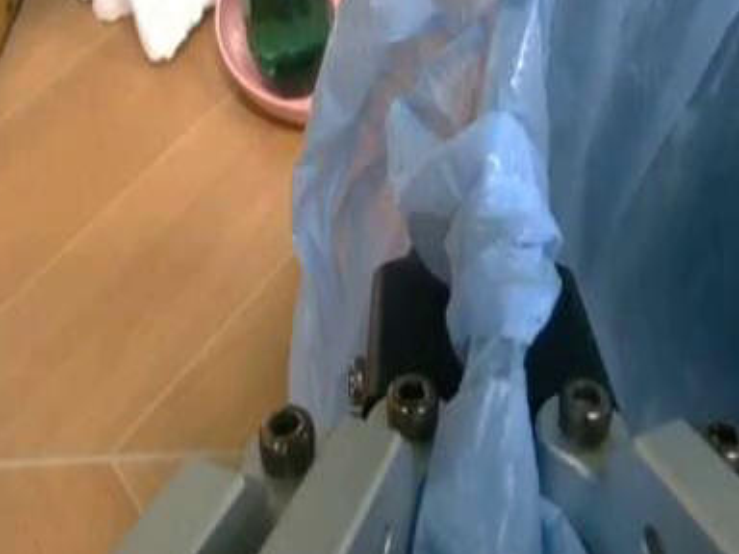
distance camera to the bag @ column 489, row 339 ... 9.5 centimetres
point-to-point distance the surface at column 270, row 83–the bag @ column 489, row 339 ... 48.5 centimetres
camera range to the surface at column 478, row 93 ... 10.9 centimetres
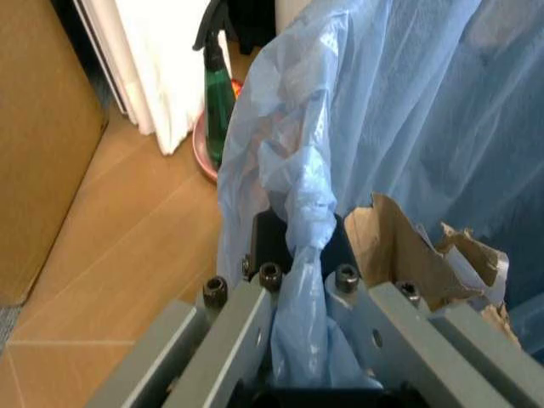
distance camera to the surface at column 488, row 26 ... 16.0 centimetres
point-to-point distance the bag @ column 297, row 256–the surface at column 161, row 183 ... 50.2 centimetres
camera range to the surface at column 161, row 183 ... 54.2 centimetres
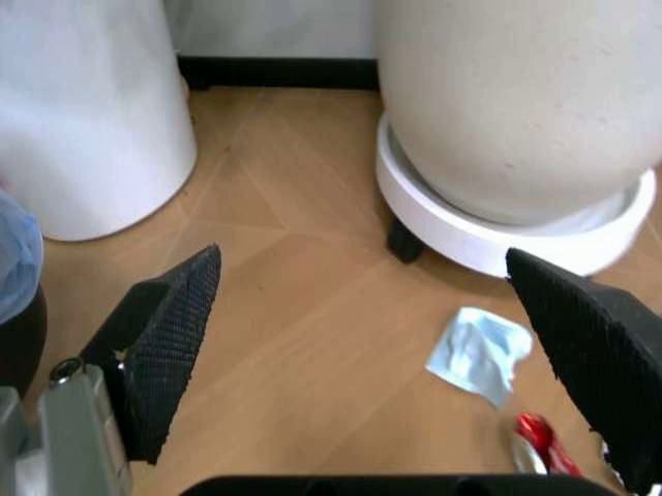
distance camera to the light blue mask @ column 481, row 354 ... 42.4 centimetres
point-to-point distance the light blue mask @ column 481, row 354–the red wrapper @ column 537, row 441 ... 9.5 centimetres
camera range to the surface at column 55, row 81 ... 48.1 centimetres
